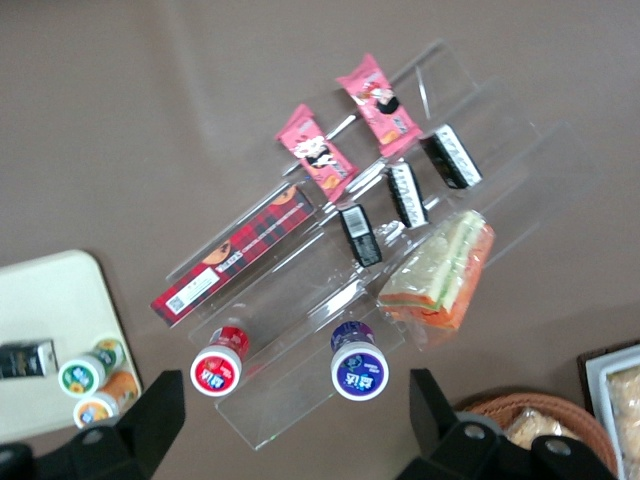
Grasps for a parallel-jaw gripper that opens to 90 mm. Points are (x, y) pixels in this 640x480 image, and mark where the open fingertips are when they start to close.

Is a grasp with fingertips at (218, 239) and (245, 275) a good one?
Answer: Yes

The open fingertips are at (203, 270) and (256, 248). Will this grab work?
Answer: No

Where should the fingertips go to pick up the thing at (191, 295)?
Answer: [[220, 235], [251, 272]]

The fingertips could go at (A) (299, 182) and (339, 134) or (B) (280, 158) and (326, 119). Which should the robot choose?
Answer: B

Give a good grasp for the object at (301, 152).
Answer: [[294, 165], [331, 136]]

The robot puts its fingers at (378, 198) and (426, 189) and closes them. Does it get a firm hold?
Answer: Yes

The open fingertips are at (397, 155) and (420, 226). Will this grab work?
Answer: No

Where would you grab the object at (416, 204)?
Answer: [[383, 200], [423, 186]]

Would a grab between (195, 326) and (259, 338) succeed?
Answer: No

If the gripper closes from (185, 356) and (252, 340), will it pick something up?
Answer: Yes

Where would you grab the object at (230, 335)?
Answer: [[193, 346], [251, 376]]

